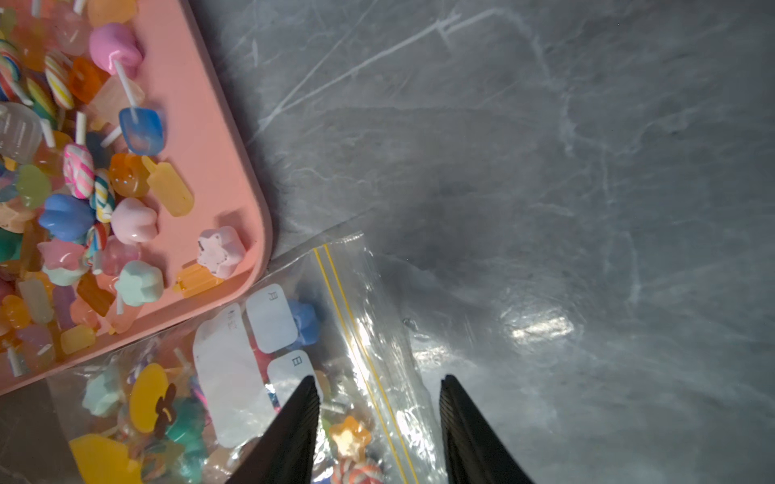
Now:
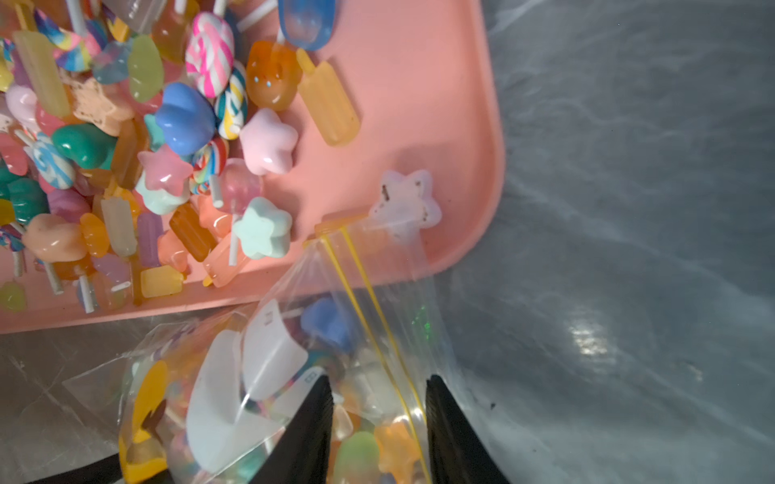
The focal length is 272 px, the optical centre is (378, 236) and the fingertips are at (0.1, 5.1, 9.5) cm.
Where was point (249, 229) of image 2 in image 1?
[125, 285]
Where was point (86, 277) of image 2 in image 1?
[13, 348]
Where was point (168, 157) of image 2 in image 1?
[60, 243]
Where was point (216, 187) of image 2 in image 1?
[98, 260]
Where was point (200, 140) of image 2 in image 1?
[81, 229]
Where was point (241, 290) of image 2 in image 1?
[137, 331]
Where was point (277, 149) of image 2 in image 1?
[137, 226]
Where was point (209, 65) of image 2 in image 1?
[75, 179]
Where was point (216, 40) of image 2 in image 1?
[77, 162]
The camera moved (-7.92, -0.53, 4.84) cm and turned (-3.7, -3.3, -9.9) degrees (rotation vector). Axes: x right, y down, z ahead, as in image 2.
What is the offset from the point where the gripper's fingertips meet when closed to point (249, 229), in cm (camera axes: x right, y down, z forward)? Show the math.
Match in image 1: (125, 285)
Lens distortion: small
Corrected for the turn = (125, 285) rotated by (3.7, 3.3, 9.9) degrees = (151, 225)
Parallax in x = 151 - 249 = -98 px
Pixels from centre = 151 - 378 = -227 px
Depth = (focal length * move right - pixels from centre * move ahead) / parallax = (272 * (-7.92) - (-227) * 4.84) / (-98) = (-2154.24 - (-1098.68)) / (-98) = -1055.56 / (-98) = 10.8 cm
Right of the camera = (x - centre x) * depth / focal length = (249 - 378) * 10.8 / 272 = -5.1 cm
Down from the camera = (y - centre y) * depth / focal length = (229 - 236) * 10.8 / 272 = -0.3 cm
Offset = (right, down, depth) - fingertips = (-5.1, -0.3, 10.8) - (0.1, 5.1, 9.5) = (-5.2, -5.4, 1.3) cm
If I closed now, would that point be between the fingertips? no
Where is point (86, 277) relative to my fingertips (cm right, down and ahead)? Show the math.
Match in image 1: (13, 348)
Lens distortion: small
Corrected for the turn = (13, 348) rotated by (3.7, 3.3, 9.9) degrees = (48, 264)
Parallax in x = 48 - 86 = -38 px
Pixels from centre = 48 - 378 = -330 px
Depth = (focal length * move right - pixels from centre * move ahead) / parallax = (272 * (-7.92) - (-330) * 4.84) / (-38) = (-2154.24 - (-1597.2)) / (-38) = -557.04 / (-38) = 14.7 cm
Right of the camera: about -15.9 cm
Down from the camera: about 2.1 cm
Offset = (right, down, depth) - fingertips = (-15.9, 2.1, 14.7) - (0.1, 5.1, 9.5) = (-16.0, -3.0, 5.2) cm
If I closed now, would that point be between the fingertips? no
